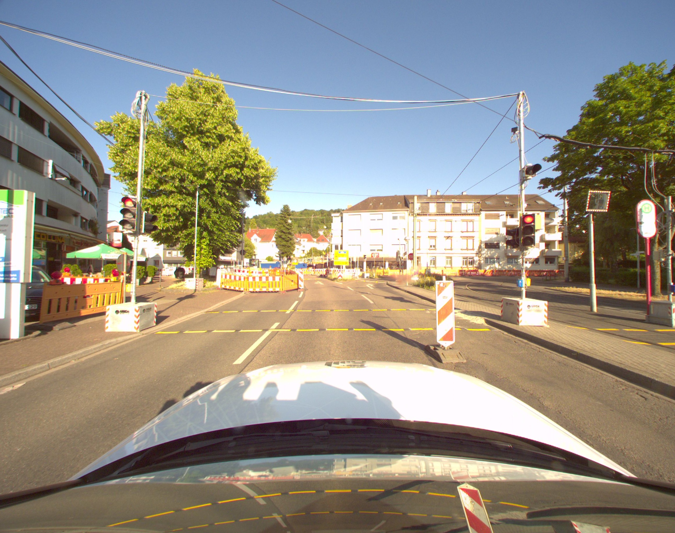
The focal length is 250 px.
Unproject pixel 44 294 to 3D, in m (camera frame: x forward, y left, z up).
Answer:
(6.18, 7.27, -0.71)

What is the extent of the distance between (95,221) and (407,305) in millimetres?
32711

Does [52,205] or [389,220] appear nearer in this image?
[52,205]

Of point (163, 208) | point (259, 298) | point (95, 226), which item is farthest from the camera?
point (95, 226)

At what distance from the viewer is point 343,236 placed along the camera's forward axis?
50.0 m

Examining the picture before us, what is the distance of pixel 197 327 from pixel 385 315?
17.4 ft

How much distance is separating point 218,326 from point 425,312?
6290 mm

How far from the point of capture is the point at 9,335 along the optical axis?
17.1 feet

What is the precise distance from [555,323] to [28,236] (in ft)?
41.4

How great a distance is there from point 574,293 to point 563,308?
8.18m

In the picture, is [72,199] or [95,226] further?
[95,226]

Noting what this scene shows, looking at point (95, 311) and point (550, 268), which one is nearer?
point (95, 311)

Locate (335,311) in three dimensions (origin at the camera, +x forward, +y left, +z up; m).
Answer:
(8.72, 0.24, -1.57)

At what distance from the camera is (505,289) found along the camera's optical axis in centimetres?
1788

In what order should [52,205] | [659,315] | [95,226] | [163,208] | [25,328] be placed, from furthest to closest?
[95,226] → [52,205] → [163,208] → [659,315] → [25,328]

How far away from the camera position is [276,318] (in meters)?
7.67

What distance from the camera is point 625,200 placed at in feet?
42.1

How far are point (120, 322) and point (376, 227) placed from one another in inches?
1774

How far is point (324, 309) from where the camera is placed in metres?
9.30

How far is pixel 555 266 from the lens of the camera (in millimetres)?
45874

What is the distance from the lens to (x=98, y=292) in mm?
7587

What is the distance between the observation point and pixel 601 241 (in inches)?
951

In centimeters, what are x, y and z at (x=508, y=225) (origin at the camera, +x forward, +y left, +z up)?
(4698, -3087, 732)
